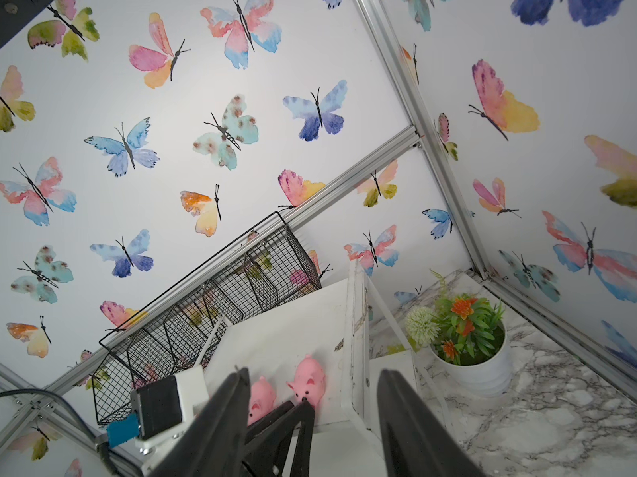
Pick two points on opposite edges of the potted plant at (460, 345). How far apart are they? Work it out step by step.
Actual size ≈ 12.5 cm
Edges: (444, 367), (492, 305)
Apparent size = √((492 - 444)² + (367 - 305)²) = 78 px
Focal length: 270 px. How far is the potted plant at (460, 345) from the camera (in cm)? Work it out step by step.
Depth = focal length × actual size / apparent size = 270 × 12.5 / 78 = 43.3 cm
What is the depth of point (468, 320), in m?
0.439
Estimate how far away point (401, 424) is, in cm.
7.9
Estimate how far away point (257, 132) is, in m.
0.578
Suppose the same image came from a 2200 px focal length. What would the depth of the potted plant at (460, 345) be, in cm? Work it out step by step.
Depth = focal length × actual size / apparent size = 2200 × 12.5 / 78 = 352.6 cm
